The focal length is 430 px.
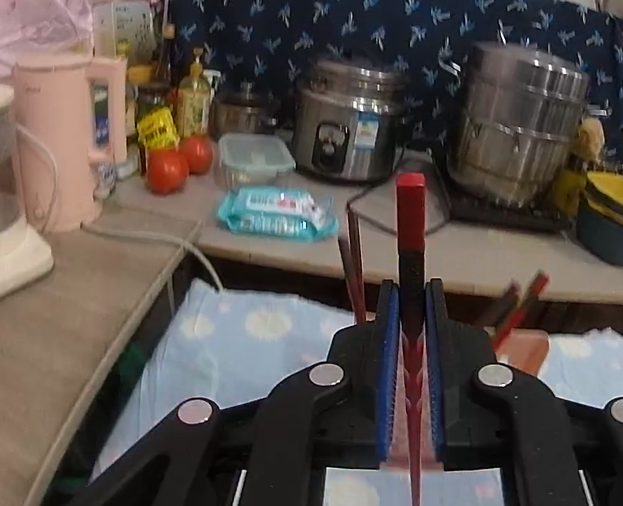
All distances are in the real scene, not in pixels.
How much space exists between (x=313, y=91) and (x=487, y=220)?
0.451 metres

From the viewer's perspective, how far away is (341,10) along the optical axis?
98.1cm

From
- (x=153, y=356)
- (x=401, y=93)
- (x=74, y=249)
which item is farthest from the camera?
(x=401, y=93)

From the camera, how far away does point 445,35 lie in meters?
0.969

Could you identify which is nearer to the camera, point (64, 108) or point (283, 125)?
point (64, 108)

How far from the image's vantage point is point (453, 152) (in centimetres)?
86.5

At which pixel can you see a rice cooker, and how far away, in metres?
[351, 124], 0.842 metres

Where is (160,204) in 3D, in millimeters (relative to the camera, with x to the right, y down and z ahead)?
(-281, -78, 757)

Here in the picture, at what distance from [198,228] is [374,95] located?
45.1cm

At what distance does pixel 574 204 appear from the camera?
0.893 m

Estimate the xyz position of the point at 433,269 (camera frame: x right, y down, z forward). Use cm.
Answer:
(19.6, 2.9, 68.1)

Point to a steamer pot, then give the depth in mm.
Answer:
[515, 124], 721 mm

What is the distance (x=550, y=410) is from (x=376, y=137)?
0.867 metres

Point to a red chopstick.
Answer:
(410, 215)

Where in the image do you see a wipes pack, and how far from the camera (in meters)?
(277,211), 0.706 meters

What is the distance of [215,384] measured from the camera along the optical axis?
1.488 feet

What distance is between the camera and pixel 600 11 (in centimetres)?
84.7

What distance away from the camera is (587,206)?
76.0cm

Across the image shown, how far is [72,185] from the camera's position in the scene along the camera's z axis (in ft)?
1.853

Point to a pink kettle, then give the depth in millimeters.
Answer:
[67,139], 526 millimeters

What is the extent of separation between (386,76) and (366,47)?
26.5cm

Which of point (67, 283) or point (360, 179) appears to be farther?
point (360, 179)
